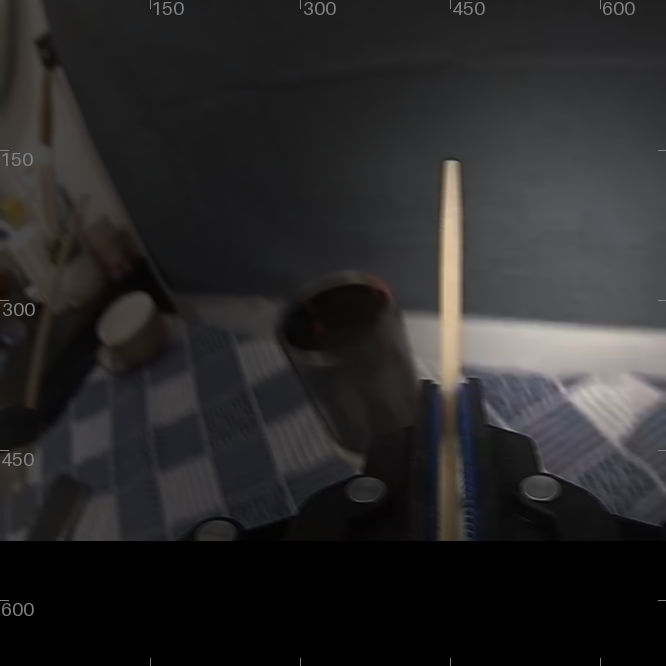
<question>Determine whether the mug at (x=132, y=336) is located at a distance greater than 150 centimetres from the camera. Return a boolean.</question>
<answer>False</answer>
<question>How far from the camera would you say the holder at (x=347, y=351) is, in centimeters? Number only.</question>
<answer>35.9</answer>
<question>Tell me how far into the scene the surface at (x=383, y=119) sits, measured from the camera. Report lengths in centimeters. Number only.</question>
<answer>43.4</answer>
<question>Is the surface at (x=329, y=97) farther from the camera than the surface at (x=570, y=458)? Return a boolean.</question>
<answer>True</answer>
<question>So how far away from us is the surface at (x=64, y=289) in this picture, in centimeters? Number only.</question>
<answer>73.4</answer>
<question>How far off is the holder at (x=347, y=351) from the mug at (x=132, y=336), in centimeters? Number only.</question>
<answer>41.3</answer>
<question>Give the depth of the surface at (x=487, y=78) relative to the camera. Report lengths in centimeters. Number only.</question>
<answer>36.3</answer>
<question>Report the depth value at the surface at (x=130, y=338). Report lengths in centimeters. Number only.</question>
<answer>64.1</answer>
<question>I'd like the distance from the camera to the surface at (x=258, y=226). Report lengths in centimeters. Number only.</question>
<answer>61.5</answer>
